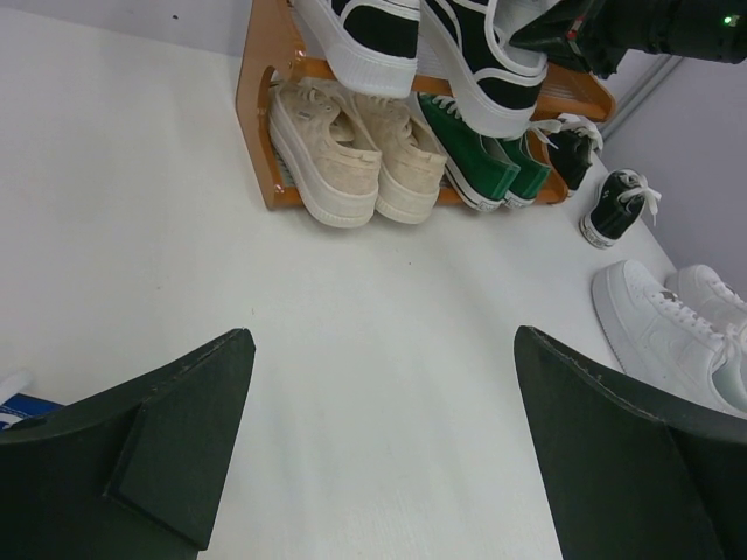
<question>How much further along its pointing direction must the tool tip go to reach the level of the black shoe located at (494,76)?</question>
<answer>35.1cm</answer>
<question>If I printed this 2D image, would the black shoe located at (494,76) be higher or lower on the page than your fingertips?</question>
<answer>higher</answer>
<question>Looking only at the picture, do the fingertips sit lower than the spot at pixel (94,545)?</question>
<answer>no</answer>
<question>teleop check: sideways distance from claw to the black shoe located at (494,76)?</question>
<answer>right by 10.6cm</answer>
